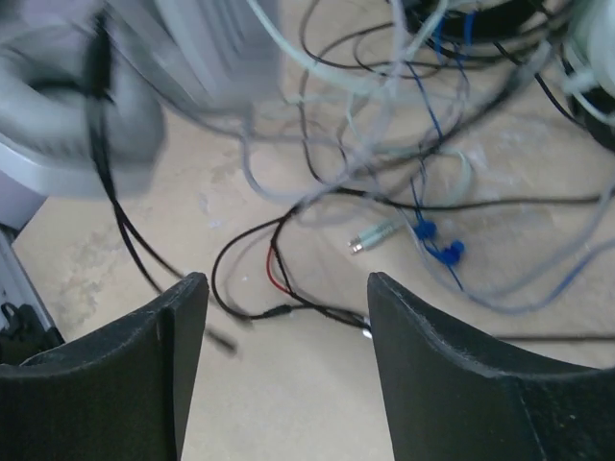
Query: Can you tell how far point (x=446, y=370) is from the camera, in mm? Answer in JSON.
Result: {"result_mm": 76}
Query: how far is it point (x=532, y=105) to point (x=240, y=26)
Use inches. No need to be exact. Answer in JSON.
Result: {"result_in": 12}
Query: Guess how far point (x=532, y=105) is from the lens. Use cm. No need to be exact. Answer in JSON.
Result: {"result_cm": 40}
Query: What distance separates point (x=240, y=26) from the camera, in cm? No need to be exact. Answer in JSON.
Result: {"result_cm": 20}
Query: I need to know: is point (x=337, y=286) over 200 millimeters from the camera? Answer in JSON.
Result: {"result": true}
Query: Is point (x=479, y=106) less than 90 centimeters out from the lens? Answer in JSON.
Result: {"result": true}
